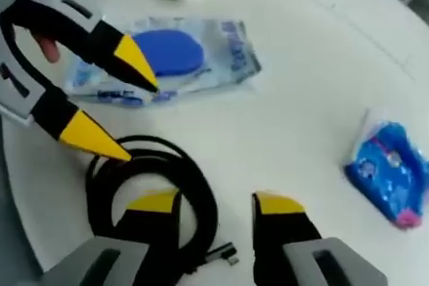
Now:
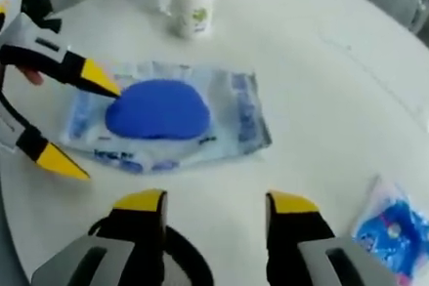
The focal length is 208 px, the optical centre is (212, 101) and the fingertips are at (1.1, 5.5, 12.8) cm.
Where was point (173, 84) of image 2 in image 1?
[168, 32]
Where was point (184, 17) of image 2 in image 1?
out of view
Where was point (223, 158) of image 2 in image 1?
[218, 86]
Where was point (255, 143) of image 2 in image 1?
[246, 71]
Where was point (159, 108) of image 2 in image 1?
[157, 51]
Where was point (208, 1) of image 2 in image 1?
out of view
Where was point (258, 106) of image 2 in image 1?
[248, 44]
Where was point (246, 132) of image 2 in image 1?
[238, 62]
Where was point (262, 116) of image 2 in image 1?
[252, 52]
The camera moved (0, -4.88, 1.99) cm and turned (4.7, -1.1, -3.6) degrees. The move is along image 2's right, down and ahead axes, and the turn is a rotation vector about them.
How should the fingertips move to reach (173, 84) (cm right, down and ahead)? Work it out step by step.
Match in image 1: (168, 32)
Lens distortion: too large to triangulate
Depth by eye ≈ 23.0 cm
Right of the camera = (x − centre x) × depth / focal length = (173 − 212) × 23.0 / 208 = -4.3 cm
Down from the camera = (y − centre y) × depth / focal length = (84 − 101) × 23.0 / 208 = -1.9 cm
Offset = (right, down, depth) − fingertips = (-4.3, -1.9, 23.0) − (1.1, 5.5, 12.8) = (-5.4, -7.4, 10.2) cm
If I closed now, would that point be between the fingertips? no
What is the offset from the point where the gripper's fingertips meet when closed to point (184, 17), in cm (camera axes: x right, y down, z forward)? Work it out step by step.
Match in image 1: out of view, so can't triangulate
Depth by eye ≈ 27.4 cm
Right of the camera ≈ -4.0 cm
Down from the camera ≈ -12.0 cm
Offset = (right, down, depth) − fingertips = (-4.0, -12.0, 27.4) − (1.1, 5.5, 12.8) = (-5.1, -17.5, 14.6) cm
If I closed now, would that point be between the fingertips? no
